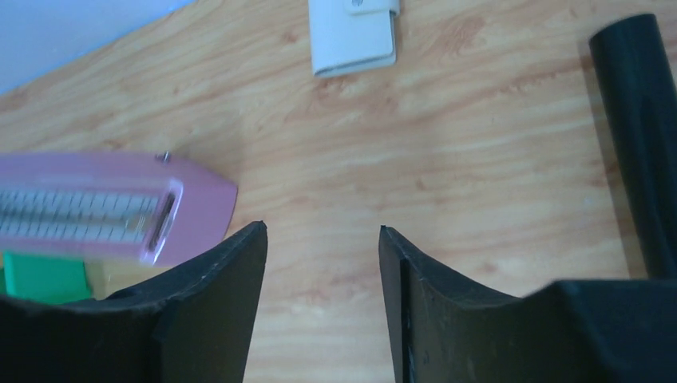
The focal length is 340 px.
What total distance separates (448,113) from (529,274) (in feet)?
0.459

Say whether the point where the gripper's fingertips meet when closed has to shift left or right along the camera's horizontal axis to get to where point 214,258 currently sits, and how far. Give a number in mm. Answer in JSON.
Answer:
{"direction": "left", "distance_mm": 30}

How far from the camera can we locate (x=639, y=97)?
0.701ft

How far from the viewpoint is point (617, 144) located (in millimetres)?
228

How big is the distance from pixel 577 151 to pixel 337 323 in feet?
0.776

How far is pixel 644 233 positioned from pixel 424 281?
0.725 feet

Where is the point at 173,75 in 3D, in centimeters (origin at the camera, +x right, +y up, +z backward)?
(-18.5, 13.1, -39.0)

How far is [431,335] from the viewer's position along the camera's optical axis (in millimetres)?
70

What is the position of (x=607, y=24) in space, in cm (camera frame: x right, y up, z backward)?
(20.2, 12.2, -25.0)

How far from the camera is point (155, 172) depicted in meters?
0.293

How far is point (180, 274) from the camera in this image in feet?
0.292

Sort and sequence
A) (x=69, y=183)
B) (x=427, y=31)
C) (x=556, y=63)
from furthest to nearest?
(x=427, y=31) → (x=556, y=63) → (x=69, y=183)

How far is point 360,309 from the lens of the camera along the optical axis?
0.297m

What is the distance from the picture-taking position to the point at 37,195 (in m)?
0.213

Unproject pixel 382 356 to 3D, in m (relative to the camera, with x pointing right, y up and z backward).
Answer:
(0.040, -0.141, -0.288)

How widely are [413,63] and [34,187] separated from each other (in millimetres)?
291

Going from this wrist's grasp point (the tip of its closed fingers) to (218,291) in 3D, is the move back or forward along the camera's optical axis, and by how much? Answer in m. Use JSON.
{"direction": "back", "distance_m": 0.059}

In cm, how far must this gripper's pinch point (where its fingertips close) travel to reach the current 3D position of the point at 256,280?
3.4

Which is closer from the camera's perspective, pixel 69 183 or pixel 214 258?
pixel 214 258

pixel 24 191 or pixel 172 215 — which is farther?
pixel 172 215

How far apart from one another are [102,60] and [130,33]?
0.054 metres

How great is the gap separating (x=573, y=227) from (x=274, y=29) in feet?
1.052

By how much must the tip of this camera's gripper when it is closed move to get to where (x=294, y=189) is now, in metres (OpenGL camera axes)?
(-0.033, 0.018, -0.179)

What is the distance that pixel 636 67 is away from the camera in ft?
0.707

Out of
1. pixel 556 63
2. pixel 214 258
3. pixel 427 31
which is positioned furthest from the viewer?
pixel 427 31

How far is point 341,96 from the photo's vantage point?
318 mm

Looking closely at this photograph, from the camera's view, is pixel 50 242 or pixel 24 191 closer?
pixel 24 191
